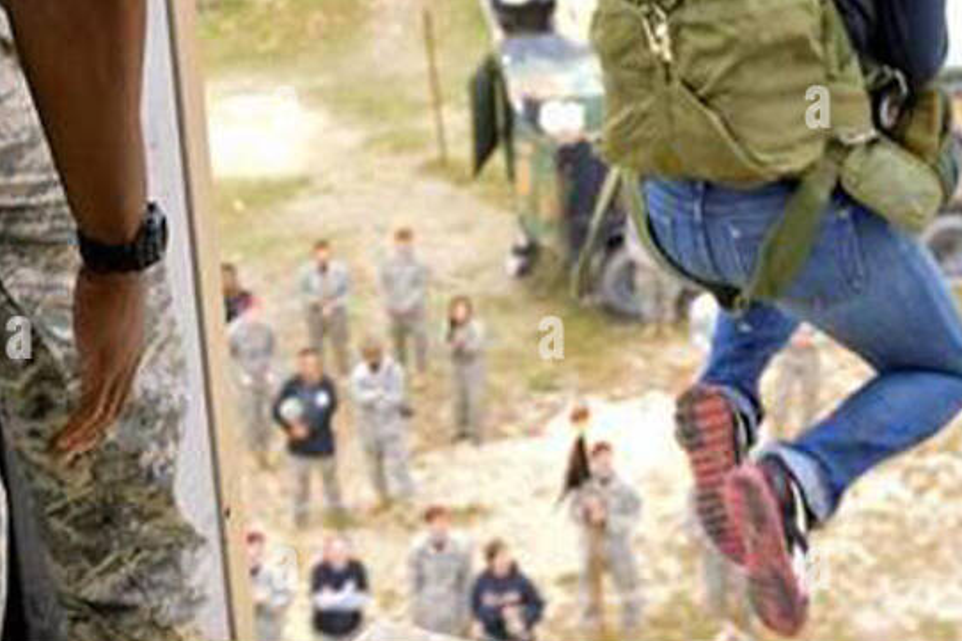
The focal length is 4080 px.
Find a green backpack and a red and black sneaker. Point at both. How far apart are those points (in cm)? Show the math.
Green backpack: at (739, 34), depth: about 396.7 cm
Red and black sneaker: at (771, 542), depth: about 434.5 cm
Gap across the image: about 55.0 cm
Depth gap = 434.5 - 396.7 = 37.8 cm
Straight-line distance = sqrt(gap across the image^2 + depth gap^2) = sqrt(55.0^2 + 37.8^2) = 66.7 cm
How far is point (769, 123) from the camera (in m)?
3.999
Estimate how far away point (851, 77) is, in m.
3.999
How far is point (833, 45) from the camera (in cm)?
398.5
